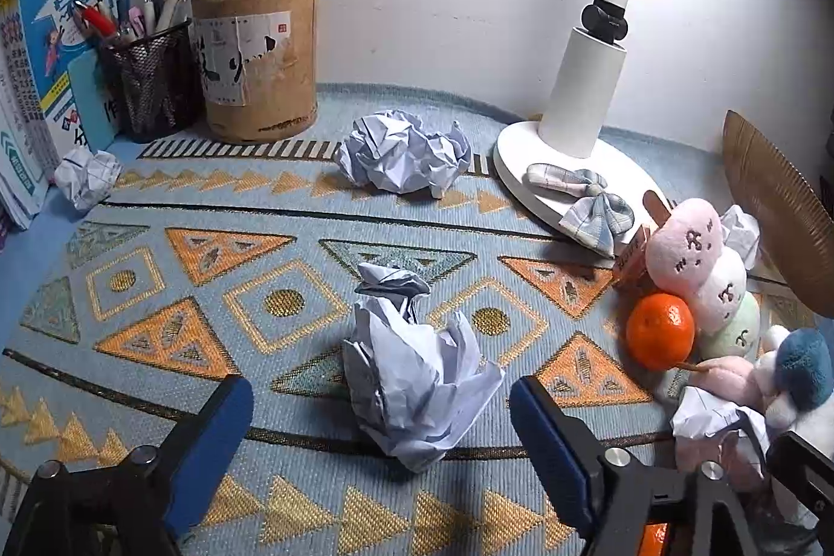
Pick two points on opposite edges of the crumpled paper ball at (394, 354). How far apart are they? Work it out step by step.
Physical span: about 5.3 cm
Opposite edges: (354, 312), (469, 430)
Apparent span = sqrt((469 - 354)^2 + (430 - 312)^2) = 165 px
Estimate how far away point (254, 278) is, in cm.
18.2
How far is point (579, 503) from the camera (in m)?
0.060
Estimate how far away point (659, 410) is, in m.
0.142
